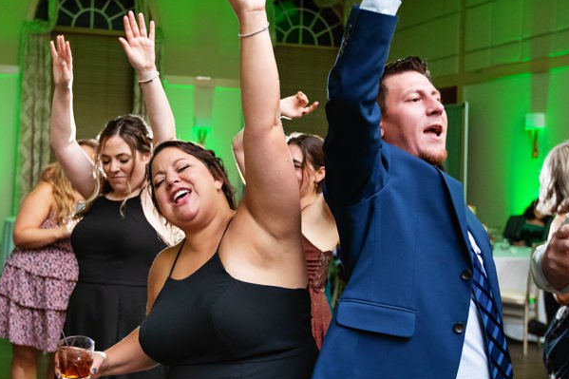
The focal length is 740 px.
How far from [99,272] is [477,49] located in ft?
29.0

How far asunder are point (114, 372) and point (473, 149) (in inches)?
381

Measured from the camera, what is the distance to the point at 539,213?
3.84 metres

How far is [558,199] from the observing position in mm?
3858

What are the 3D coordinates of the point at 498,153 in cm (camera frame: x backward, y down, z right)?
(-1048, -50, 291)

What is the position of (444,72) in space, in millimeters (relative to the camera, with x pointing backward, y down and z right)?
(-11463, -1766, 2393)

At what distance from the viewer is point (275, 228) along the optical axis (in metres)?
1.59

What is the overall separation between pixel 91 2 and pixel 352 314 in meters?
11.0

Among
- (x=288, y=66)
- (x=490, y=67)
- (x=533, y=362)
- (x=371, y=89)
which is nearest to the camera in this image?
(x=371, y=89)

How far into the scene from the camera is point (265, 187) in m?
1.55

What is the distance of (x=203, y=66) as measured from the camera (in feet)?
39.5

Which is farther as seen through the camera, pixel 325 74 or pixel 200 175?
pixel 325 74

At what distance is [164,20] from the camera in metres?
11.8

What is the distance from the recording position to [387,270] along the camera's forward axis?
145 centimetres

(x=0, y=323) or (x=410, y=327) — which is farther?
(x=0, y=323)

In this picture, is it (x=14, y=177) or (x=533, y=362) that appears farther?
(x=14, y=177)

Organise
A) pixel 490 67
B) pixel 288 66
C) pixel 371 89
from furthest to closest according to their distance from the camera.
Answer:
pixel 288 66, pixel 490 67, pixel 371 89

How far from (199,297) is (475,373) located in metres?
0.59

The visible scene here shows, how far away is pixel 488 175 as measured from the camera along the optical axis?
10675 millimetres

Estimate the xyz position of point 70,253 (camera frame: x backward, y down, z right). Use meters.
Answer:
(-3.97, 0.35, -1.17)

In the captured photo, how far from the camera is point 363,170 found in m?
1.39

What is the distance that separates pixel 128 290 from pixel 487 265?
170 centimetres

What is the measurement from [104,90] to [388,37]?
10.7m
